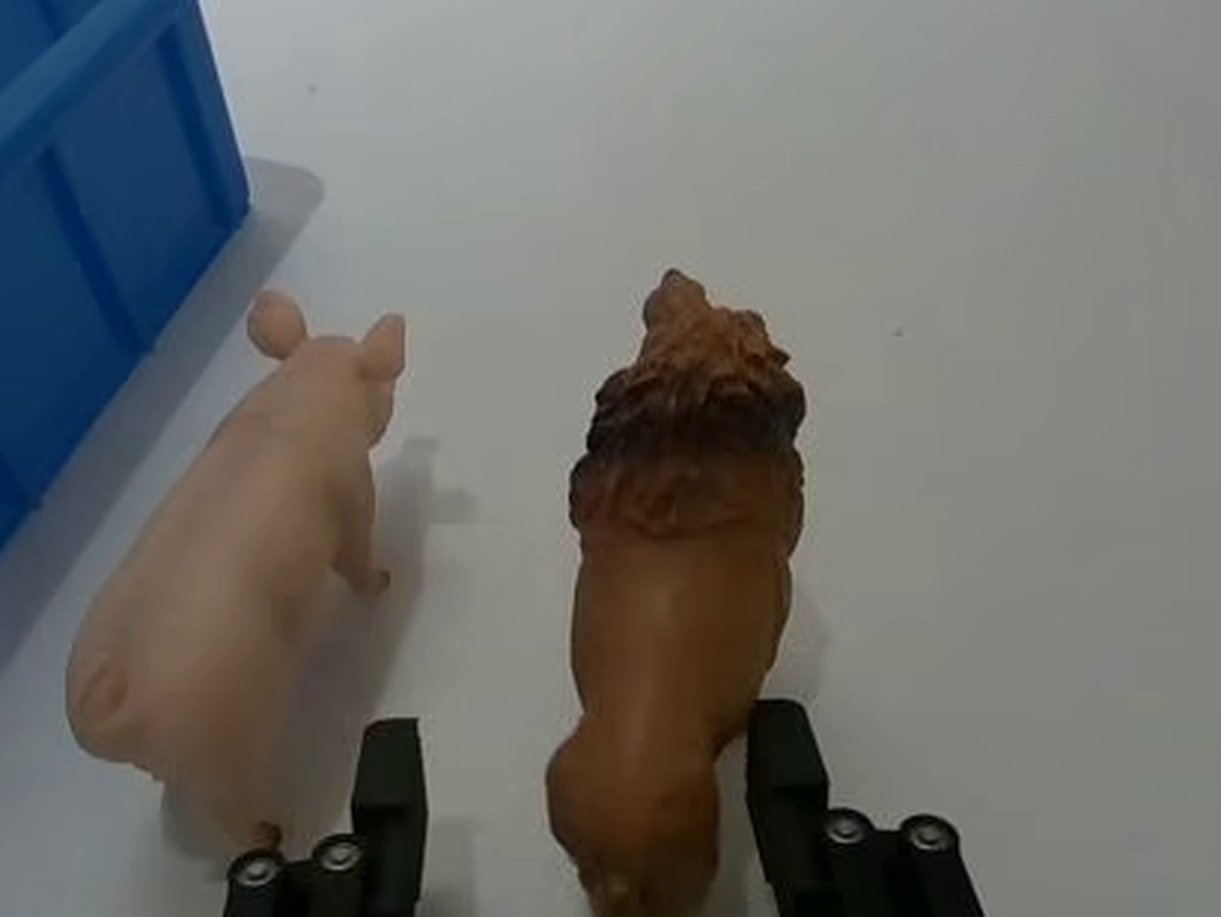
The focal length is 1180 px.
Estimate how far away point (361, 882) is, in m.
0.14
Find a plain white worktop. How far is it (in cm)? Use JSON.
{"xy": [1094, 186], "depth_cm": 29.2}
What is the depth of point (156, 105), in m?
0.25
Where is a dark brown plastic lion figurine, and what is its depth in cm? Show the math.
Pixel: (683, 602)
Edges: (573, 627), (777, 643)
Apparent span = √((777 − 573)² + (643 − 627)²) = 205 px
Physical span ≈ 2.8 cm
Depth = focal length × physical span ÷ apparent span = 1180 × 2.8 ÷ 205 = 16.1 cm
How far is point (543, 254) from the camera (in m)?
0.29
